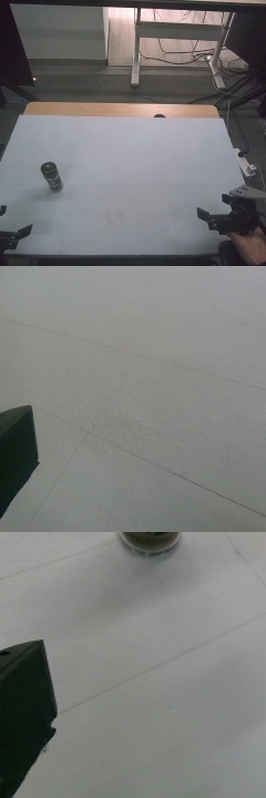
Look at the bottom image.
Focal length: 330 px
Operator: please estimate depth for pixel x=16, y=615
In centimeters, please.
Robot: 20.2
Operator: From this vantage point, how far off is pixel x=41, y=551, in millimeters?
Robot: 223
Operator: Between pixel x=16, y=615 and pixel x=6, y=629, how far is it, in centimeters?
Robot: 1.0
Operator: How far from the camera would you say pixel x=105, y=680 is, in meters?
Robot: 0.183
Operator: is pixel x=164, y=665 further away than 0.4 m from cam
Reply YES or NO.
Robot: NO
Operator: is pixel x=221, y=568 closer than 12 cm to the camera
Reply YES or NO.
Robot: NO
